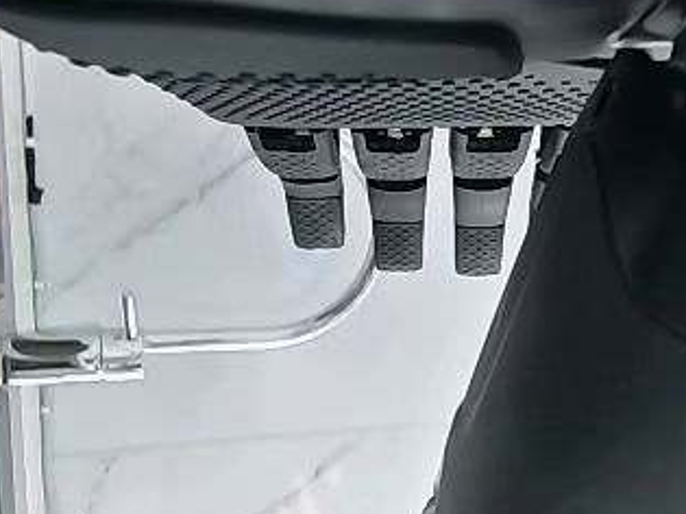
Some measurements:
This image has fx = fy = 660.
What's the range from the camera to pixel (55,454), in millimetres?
Around 625 mm
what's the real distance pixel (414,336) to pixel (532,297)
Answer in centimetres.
Around 59 cm
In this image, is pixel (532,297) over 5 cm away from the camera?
Yes
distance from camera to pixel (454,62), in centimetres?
Around 7 cm
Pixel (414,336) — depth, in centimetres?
Around 65 cm
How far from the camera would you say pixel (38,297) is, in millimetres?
Around 589 mm
